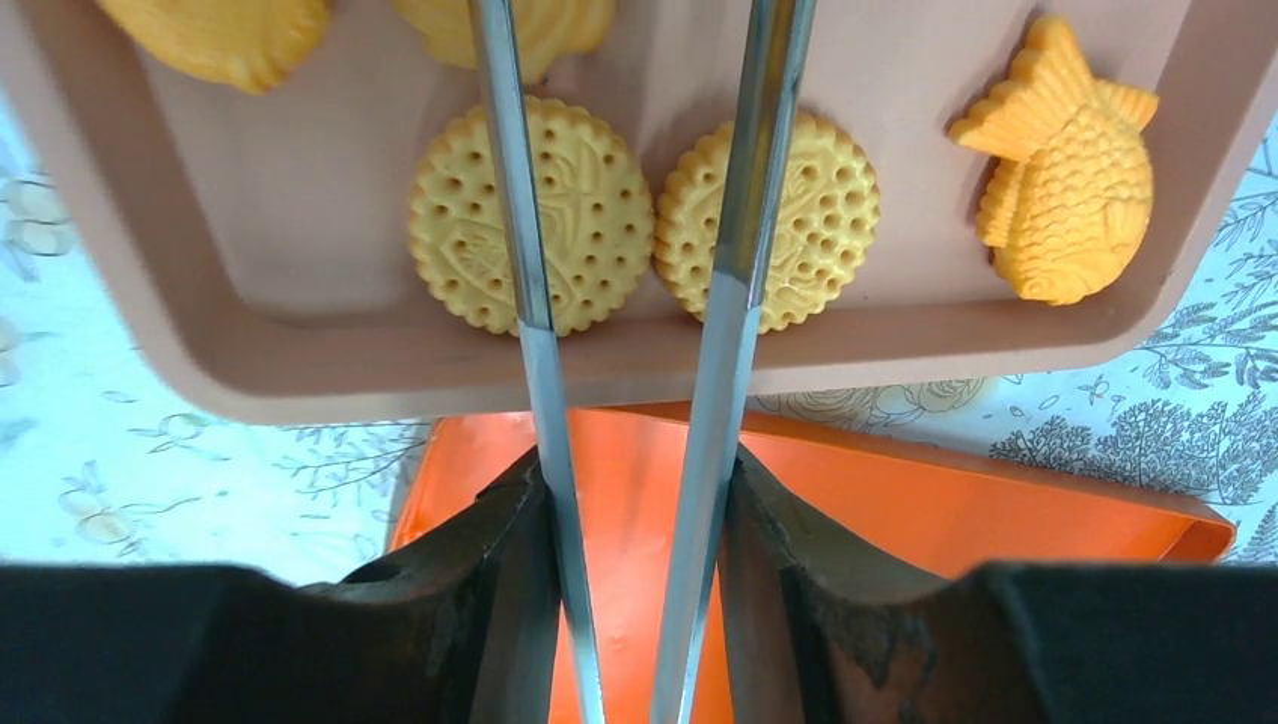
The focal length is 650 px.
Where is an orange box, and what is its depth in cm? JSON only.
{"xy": [951, 509], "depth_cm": 23.5}
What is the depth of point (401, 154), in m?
0.12
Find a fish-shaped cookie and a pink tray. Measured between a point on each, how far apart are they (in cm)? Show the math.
Fish-shaped cookie: pixel (1058, 121), depth ≈ 13.3 cm
Pink tray: pixel (237, 192), depth ≈ 12.3 cm
Offset in the image plane ≈ 16.4 cm
Depth offset = 13.3 - 12.3 = 1.0 cm
Straight-line distance = √(offset in the image plane² + depth offset²) = √(16.4² + 1.0²) = 16.4 cm
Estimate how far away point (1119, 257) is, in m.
0.15
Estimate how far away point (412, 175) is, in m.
0.13
